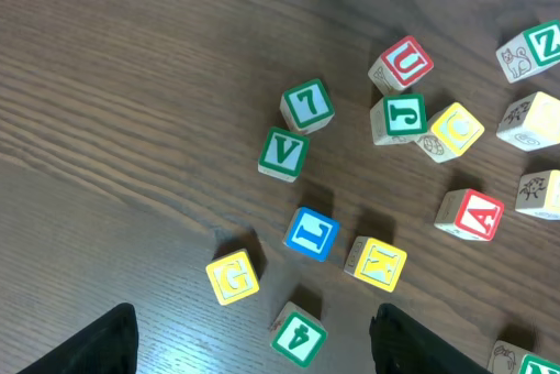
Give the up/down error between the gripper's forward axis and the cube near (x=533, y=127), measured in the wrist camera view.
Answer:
up: 0.6cm
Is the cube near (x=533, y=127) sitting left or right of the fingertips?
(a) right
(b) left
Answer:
a
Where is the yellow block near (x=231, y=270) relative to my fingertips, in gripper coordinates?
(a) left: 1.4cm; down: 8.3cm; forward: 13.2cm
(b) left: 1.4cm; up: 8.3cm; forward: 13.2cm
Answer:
a
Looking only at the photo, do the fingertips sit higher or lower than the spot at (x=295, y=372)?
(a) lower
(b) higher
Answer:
b
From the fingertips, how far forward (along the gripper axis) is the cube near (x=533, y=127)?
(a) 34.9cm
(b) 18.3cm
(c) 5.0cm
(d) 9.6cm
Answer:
b
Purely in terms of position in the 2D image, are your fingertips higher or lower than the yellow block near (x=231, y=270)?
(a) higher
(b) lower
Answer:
b
